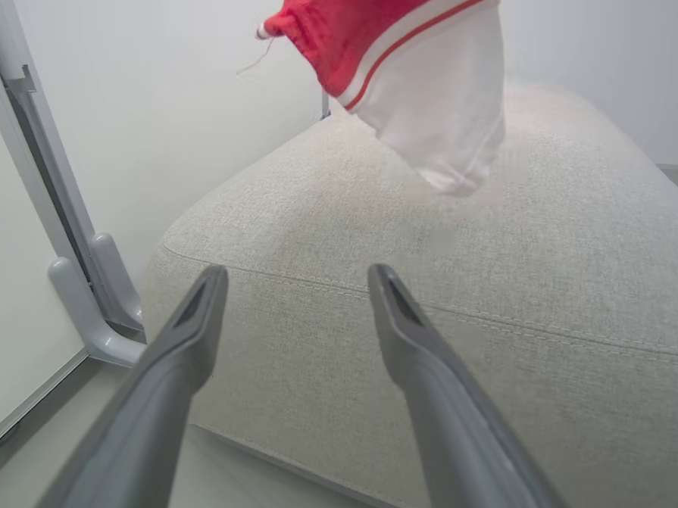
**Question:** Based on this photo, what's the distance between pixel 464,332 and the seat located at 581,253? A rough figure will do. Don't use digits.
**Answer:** Four inches.

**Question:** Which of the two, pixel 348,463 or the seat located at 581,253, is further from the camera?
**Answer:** Pixel 348,463.

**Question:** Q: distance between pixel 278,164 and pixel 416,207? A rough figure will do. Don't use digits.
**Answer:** Eight inches.

